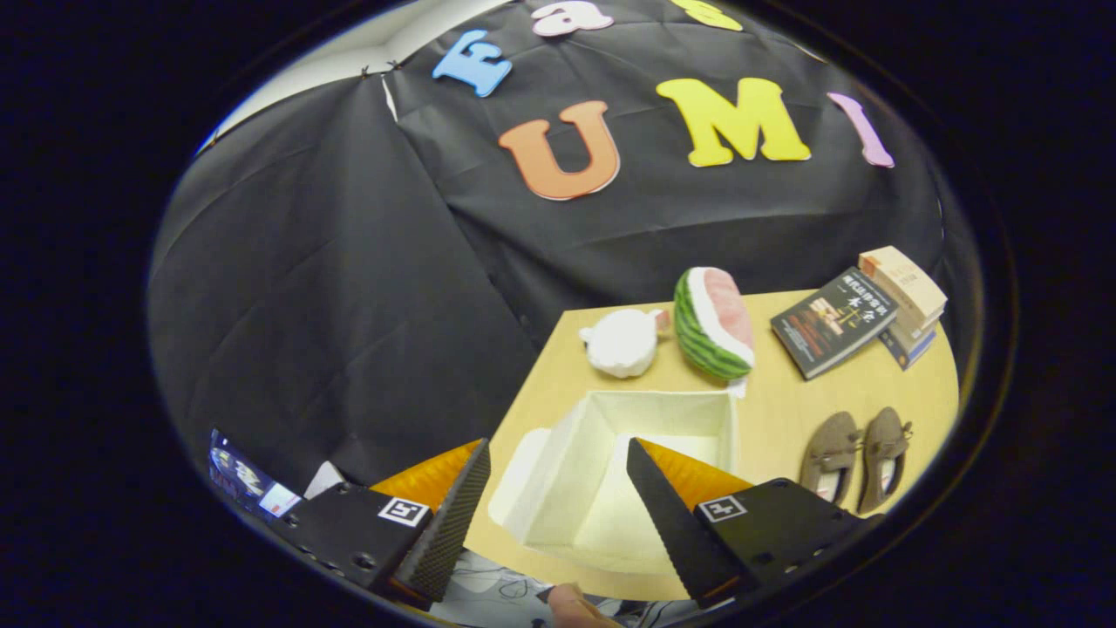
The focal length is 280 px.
Question: Depth estimate for the plush watermelon slice at x=713, y=321, please.
Answer: 17.4in

Question: Does the white plush toy at x=622, y=342 fit in 9in of space side to side? (Y/N)
Answer: Y

Question: If I'm looking through this camera, how far away is the white plush toy at x=622, y=342?
Answer: 20.9in

Question: How far away does the white storage box at x=610, y=436 sit from the point where this was shot?
Answer: 16.3in

